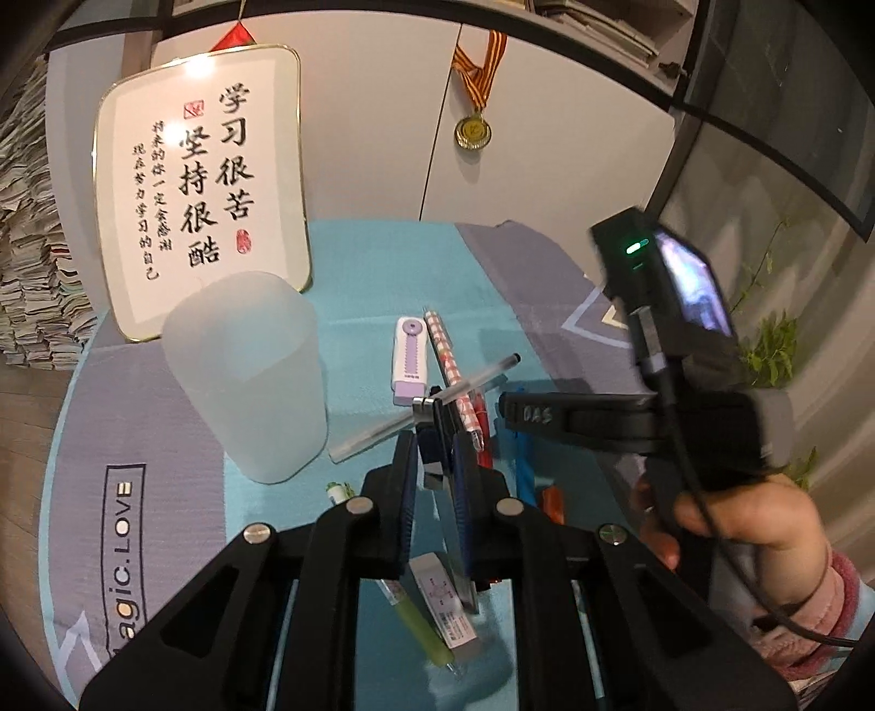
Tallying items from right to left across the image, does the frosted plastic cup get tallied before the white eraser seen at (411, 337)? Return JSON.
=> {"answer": "no"}
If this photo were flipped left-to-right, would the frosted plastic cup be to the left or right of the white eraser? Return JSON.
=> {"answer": "right"}
